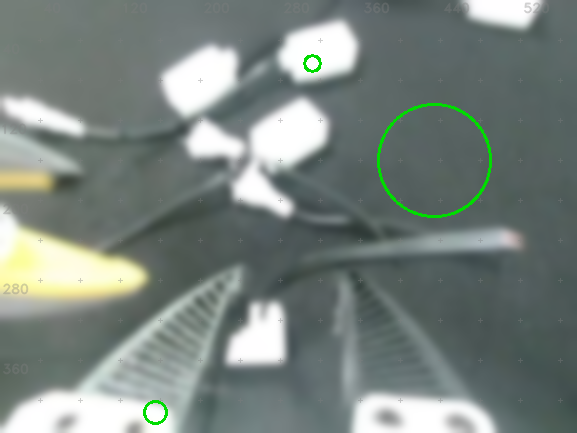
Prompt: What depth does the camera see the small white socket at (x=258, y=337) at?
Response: 23.2 cm

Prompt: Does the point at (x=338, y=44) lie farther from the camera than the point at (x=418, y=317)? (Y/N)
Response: Y

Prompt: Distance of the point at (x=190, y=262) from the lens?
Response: 26.1 cm

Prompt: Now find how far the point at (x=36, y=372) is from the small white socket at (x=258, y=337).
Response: 12.9 cm

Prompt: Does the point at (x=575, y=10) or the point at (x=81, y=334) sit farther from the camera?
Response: the point at (x=575, y=10)

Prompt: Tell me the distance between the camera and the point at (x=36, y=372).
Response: 24.0 cm

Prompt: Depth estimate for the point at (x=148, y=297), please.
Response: 25.4 cm

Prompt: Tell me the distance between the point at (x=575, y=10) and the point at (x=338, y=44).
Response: 19.9 cm

